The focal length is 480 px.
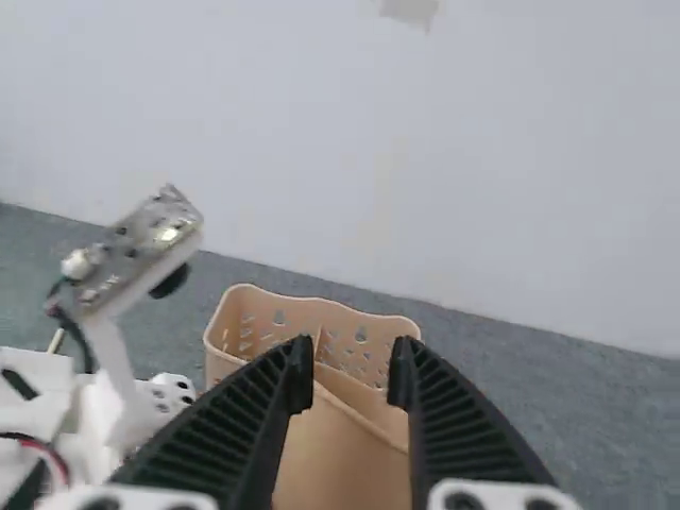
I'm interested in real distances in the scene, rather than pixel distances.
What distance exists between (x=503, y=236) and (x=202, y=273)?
0.38 metres

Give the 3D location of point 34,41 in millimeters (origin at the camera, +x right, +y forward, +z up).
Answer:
(-368, 553, 248)

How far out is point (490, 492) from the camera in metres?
0.07

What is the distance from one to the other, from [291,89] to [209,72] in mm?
95

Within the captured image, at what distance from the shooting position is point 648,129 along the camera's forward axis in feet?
1.66

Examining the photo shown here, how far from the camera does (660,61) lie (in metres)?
0.47

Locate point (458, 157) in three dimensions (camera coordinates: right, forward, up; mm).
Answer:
(123, 550, 112)

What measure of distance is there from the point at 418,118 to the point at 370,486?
43.7cm

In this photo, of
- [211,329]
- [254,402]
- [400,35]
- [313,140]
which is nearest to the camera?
[254,402]

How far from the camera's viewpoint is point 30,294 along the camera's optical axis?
51.2cm

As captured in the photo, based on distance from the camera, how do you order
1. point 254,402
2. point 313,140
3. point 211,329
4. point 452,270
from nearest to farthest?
1. point 254,402
2. point 211,329
3. point 313,140
4. point 452,270

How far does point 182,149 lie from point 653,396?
2.107 feet

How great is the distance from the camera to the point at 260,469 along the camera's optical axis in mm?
86

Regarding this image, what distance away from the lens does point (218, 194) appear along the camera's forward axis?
0.62 metres

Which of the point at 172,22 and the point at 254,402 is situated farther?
the point at 172,22

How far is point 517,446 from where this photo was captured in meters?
0.08

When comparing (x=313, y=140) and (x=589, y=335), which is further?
(x=589, y=335)

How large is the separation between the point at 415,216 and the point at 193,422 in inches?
20.68

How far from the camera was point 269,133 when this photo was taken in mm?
568

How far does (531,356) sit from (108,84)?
600 mm

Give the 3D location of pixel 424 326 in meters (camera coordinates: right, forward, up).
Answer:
(0.091, 0.593, -0.088)

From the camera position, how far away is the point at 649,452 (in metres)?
0.50
